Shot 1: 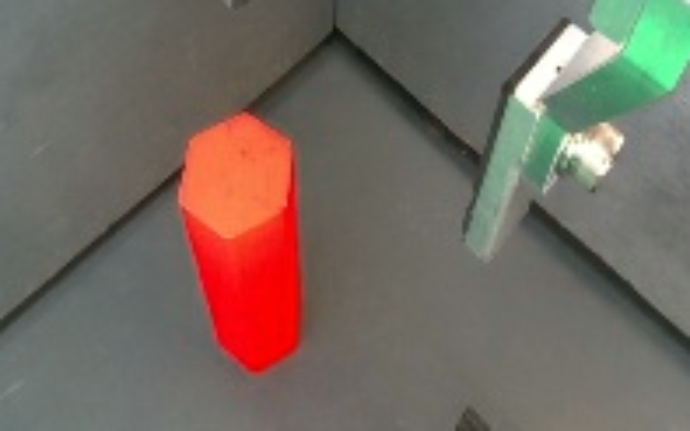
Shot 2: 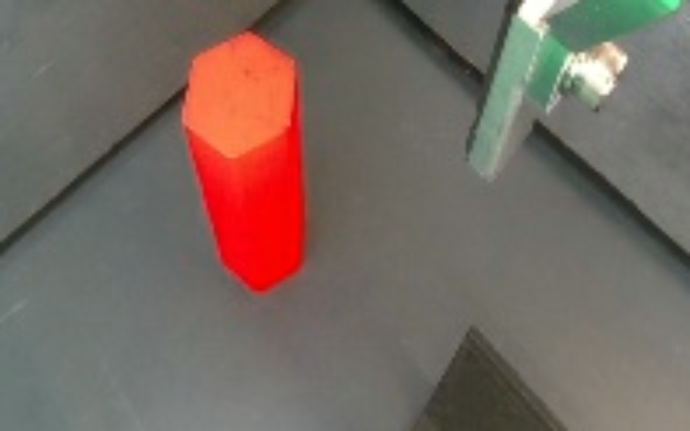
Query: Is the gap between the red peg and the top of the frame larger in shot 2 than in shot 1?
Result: no
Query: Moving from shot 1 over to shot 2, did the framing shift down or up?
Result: down
